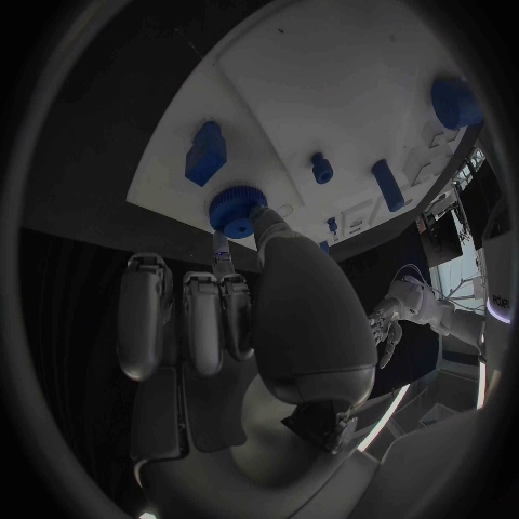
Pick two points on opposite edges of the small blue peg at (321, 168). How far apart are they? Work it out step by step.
Real size ~ 1.7 cm
Edge pixels: (316, 154), (327, 182)
Size in the image = sqrt((327 - 316)**2 + (182 - 154)**2) = 30 px
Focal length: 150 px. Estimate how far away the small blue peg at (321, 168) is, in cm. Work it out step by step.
Depth = focal length * real size / size in the image = 150 * 1.7 / 30 = 8.5 cm
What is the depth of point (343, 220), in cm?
21.5
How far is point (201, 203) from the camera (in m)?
0.127
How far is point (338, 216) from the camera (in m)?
0.209
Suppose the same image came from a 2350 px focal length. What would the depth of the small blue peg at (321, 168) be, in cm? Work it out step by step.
Depth = focal length * real size / size in the image = 2350 * 1.7 / 30 = 133.2 cm
